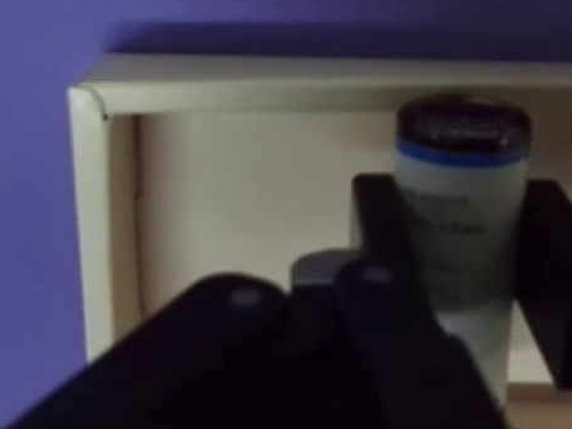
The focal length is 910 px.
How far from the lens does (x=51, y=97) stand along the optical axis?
0.202m

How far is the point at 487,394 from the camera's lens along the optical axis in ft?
0.317

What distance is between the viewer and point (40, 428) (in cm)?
9.7

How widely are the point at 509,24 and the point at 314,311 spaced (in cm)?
9.4

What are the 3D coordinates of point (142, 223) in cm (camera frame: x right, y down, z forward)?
(-3.3, 0.2, 20.9)

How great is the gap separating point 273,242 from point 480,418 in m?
0.121

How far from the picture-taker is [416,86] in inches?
7.14

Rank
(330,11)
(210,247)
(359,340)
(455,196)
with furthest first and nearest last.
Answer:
(210,247) > (330,11) > (455,196) > (359,340)

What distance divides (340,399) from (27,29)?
0.115 m

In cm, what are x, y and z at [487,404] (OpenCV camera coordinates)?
(2.1, 1.9, 9.5)

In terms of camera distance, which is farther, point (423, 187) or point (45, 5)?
point (45, 5)

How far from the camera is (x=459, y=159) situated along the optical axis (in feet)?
0.499

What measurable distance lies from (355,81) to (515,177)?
0.140 ft

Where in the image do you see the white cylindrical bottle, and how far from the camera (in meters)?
(469, 244), 0.156 meters

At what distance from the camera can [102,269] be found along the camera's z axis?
7.38 inches

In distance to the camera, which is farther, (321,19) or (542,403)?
(542,403)

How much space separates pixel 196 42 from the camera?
19.6cm

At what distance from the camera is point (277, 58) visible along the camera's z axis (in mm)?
194
